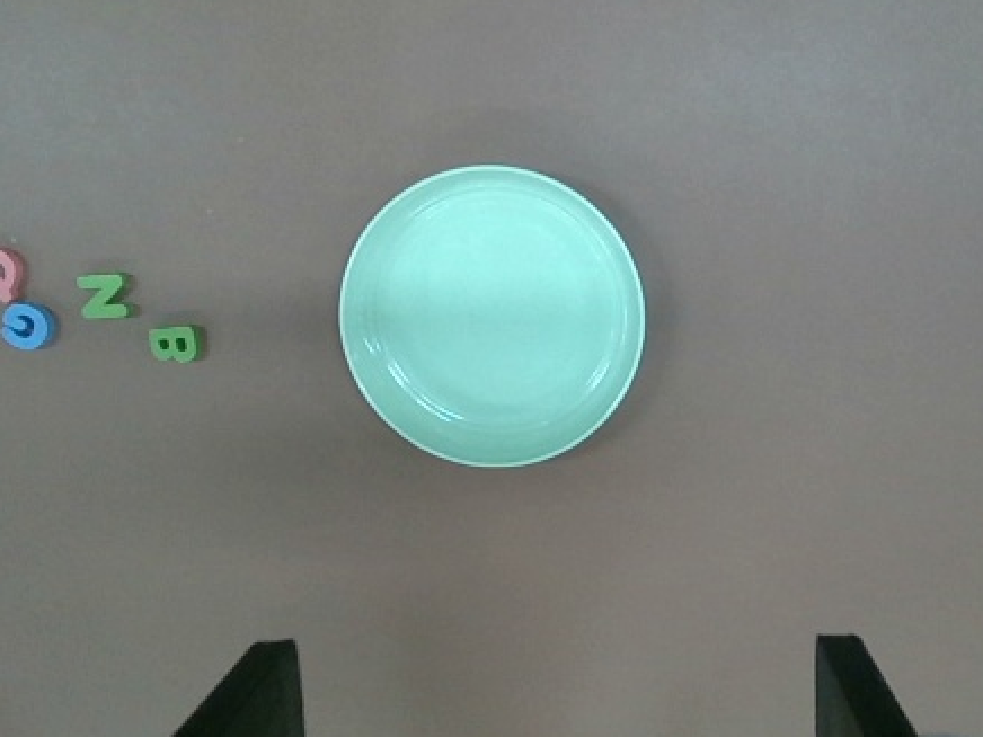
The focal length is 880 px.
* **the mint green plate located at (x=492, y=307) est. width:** 19.6 cm.
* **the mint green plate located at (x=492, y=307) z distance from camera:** 58.6 cm.
